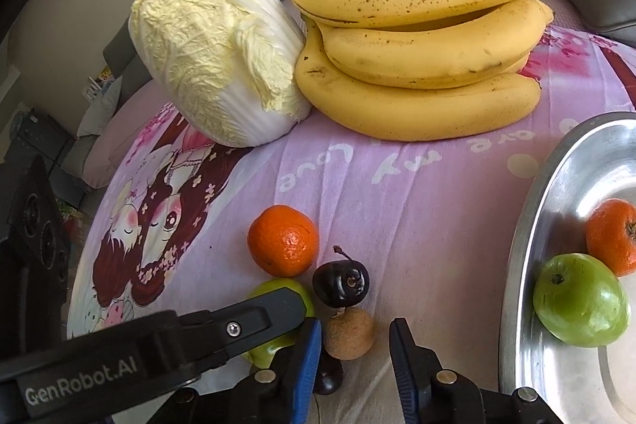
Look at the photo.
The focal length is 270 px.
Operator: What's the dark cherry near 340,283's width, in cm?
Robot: 2.6
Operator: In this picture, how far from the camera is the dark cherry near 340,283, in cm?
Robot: 12.5
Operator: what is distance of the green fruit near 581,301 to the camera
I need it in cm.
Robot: 7.1
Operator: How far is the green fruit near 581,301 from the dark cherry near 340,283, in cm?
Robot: 10.2
